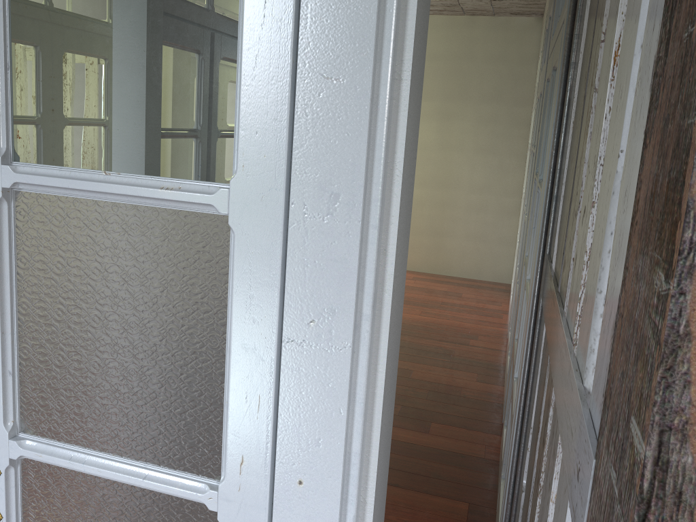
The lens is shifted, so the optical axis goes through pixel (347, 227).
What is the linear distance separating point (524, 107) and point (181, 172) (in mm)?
6400

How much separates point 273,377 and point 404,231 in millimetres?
262

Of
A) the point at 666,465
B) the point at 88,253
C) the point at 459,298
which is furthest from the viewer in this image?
the point at 459,298

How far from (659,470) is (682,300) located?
122 mm

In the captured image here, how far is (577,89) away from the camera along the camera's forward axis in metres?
1.45

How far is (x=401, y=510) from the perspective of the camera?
2.73m

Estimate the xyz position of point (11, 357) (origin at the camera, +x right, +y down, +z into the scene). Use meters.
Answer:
(-0.52, 0.20, 0.93)

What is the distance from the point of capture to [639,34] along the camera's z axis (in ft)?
2.27

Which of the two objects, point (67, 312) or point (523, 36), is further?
point (523, 36)

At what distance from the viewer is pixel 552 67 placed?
2.38 m

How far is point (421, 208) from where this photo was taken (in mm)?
7170

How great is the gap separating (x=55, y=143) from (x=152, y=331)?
0.30 m

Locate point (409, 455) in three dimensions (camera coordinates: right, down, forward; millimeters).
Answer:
(326, 1210, 3189)

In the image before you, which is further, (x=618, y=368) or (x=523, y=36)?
(x=523, y=36)

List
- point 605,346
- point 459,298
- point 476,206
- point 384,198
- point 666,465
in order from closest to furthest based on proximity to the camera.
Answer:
point 666,465
point 605,346
point 384,198
point 459,298
point 476,206

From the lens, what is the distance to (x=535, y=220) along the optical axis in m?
2.45

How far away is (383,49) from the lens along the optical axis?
2.30 ft

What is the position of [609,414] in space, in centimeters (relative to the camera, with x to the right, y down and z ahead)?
(24, 17, 56)

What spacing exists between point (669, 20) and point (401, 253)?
1.34 ft

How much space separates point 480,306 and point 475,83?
2.54 metres

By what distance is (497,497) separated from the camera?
9.20 ft

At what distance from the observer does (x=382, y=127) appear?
0.72 m

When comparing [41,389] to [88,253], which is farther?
[41,389]
